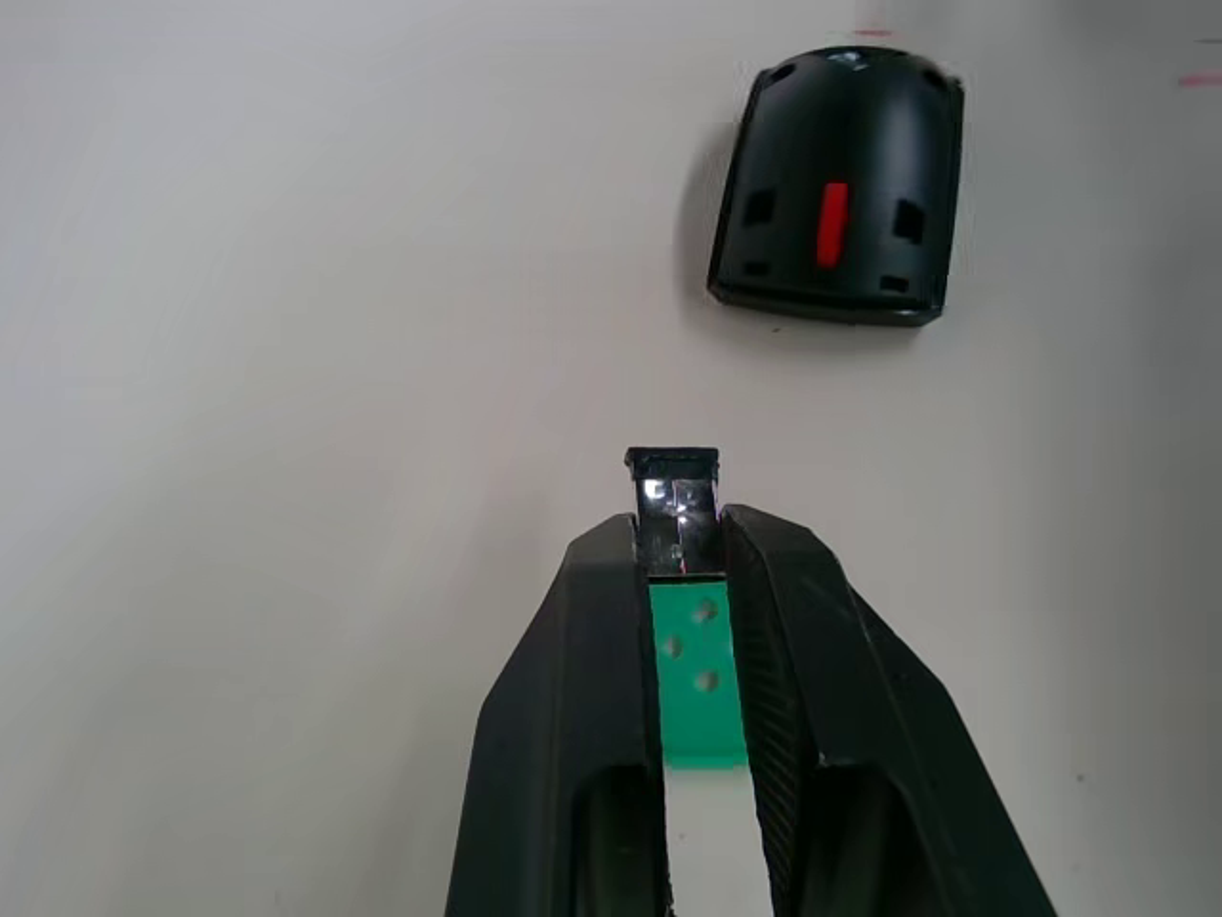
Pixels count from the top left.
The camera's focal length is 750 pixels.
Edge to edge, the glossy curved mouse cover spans 5.7 cm.
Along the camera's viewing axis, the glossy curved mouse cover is 18.1 cm out.
